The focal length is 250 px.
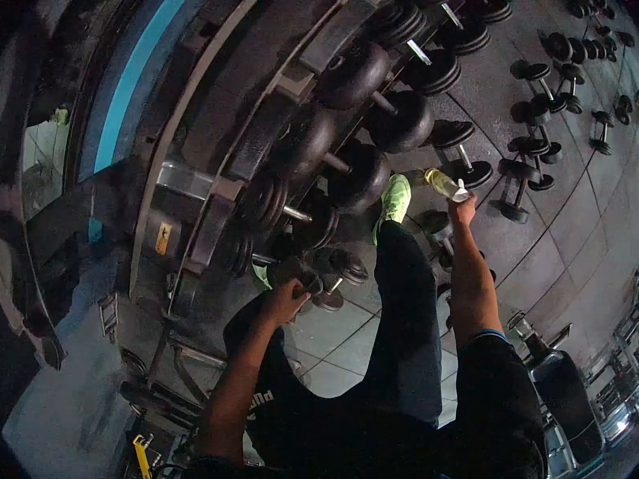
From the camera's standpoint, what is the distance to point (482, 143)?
806 millimetres

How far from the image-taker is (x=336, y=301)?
1034 millimetres

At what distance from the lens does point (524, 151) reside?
0.78m

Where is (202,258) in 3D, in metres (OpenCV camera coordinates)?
(-0.228, 0.037, 0.443)

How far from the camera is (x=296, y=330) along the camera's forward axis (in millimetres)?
1308

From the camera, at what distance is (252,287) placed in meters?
1.12

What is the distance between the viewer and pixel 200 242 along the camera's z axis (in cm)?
44.2

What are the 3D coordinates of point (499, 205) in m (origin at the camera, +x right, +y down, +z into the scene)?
(0.827, -0.163, 0.912)

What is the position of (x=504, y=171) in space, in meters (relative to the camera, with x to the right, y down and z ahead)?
(0.818, -0.309, 0.839)

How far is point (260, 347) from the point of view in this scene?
0.44m

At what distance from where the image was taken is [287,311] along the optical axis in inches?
21.36

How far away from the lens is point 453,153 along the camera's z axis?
2.735 ft

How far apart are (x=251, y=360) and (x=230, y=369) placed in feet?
0.14
